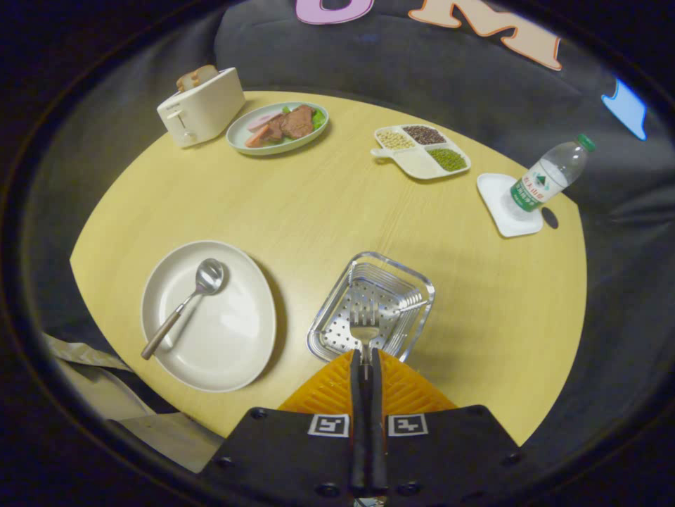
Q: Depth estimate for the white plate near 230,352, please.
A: The depth is 24.3cm.
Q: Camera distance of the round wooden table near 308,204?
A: Close to 33.5cm.
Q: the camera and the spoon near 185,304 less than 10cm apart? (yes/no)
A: no
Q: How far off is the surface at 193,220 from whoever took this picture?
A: The camera is 33.3cm from the surface at 193,220.
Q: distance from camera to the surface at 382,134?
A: 37.8cm from the camera.
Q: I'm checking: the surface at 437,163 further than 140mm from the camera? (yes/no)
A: yes
